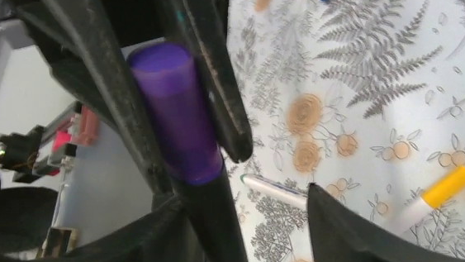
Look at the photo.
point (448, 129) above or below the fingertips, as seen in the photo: above
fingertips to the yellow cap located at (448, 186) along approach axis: 1.1 in
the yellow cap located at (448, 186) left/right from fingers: right: 4.6 in
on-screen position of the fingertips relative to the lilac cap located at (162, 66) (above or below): below
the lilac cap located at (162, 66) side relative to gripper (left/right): left
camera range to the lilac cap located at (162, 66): 2.9 in
